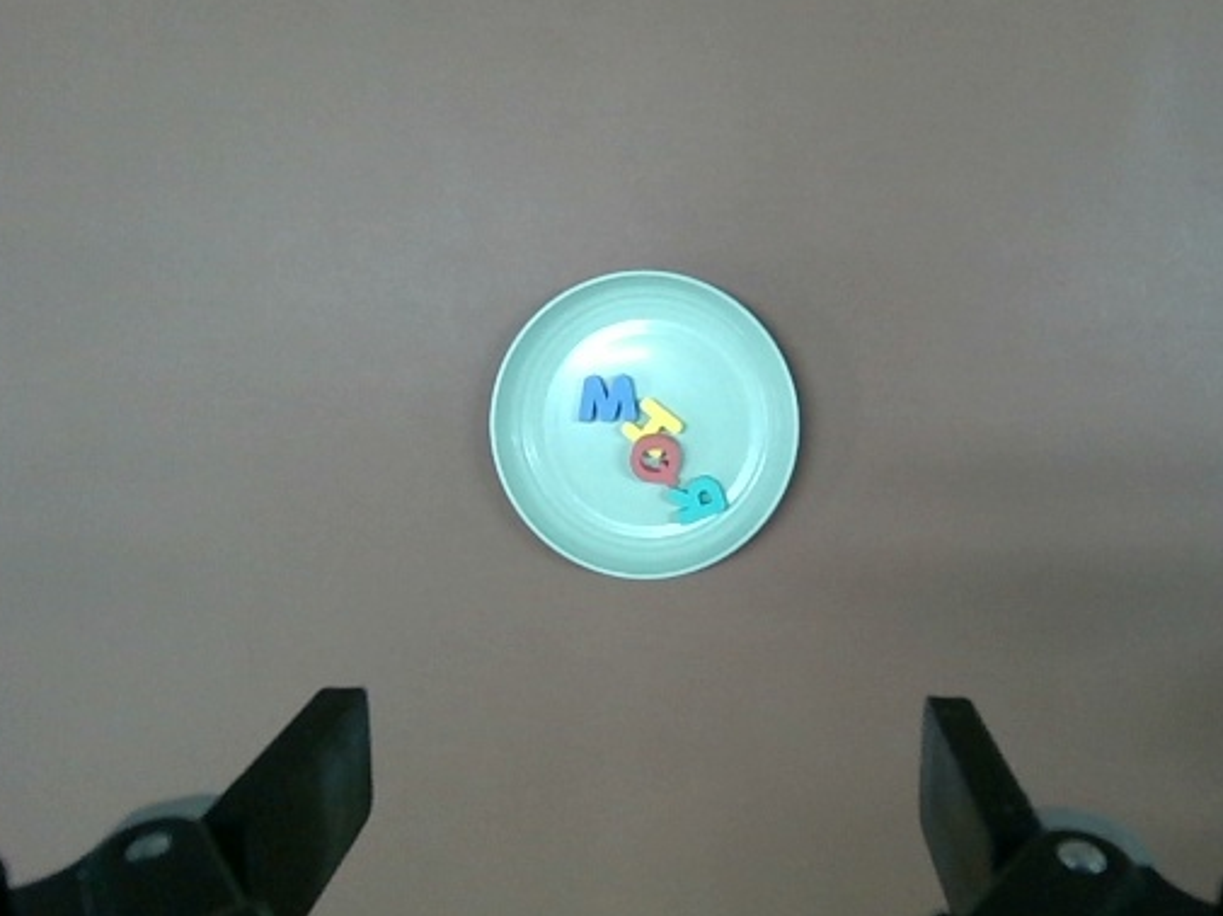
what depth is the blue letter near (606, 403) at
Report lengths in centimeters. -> Roughly 62.1 centimeters from the viewpoint.
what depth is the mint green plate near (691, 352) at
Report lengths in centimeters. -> Roughly 62.3 centimeters from the viewpoint.
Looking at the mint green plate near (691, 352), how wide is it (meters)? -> I'd say 0.199 meters.
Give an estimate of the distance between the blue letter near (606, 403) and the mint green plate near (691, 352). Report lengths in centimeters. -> About 6.5 centimeters apart.
